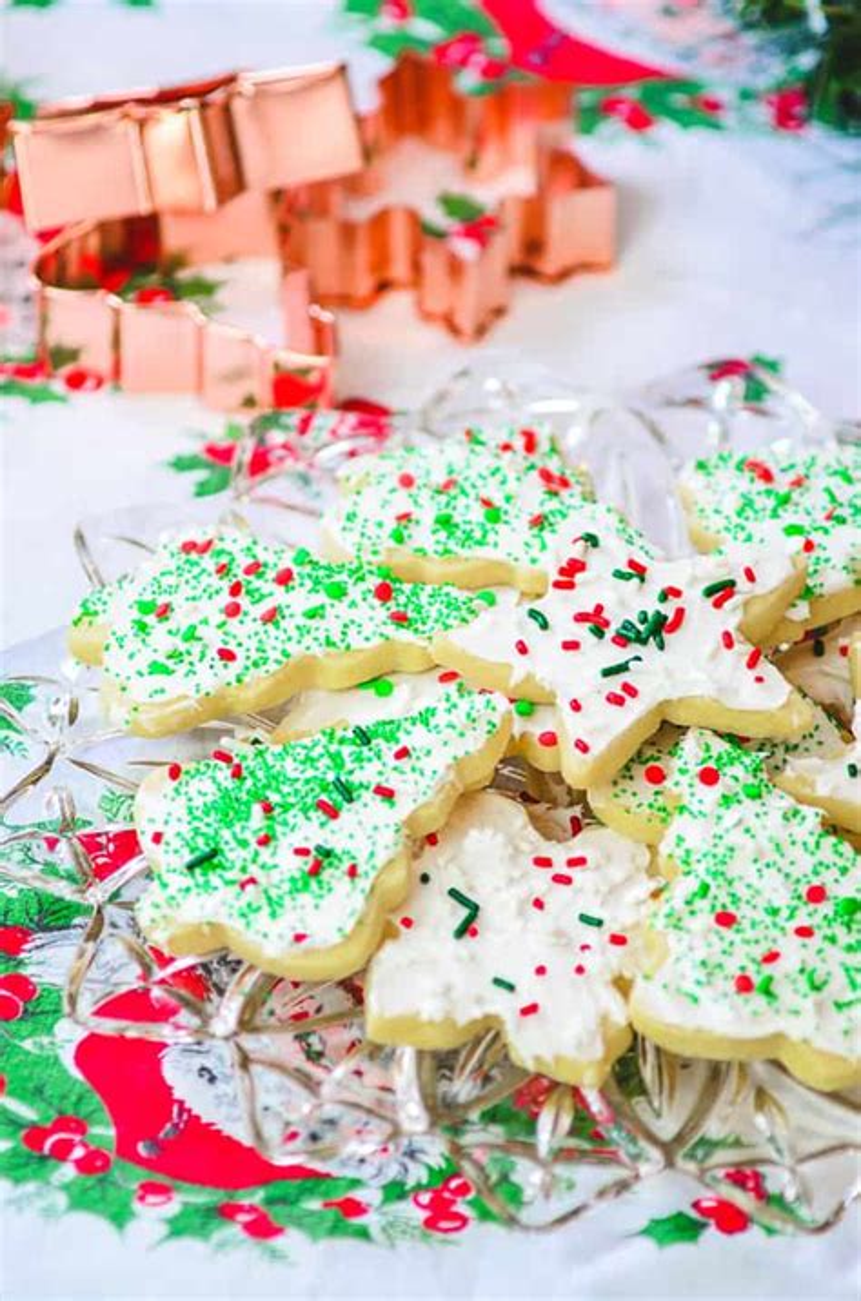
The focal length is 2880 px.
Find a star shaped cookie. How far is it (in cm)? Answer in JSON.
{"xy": [636, 647], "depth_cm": 54.3}
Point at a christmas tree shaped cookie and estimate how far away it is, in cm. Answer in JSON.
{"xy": [251, 629], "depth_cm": 55.8}
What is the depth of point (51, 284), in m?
0.713
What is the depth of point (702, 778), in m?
0.526
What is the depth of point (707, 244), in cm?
76.9
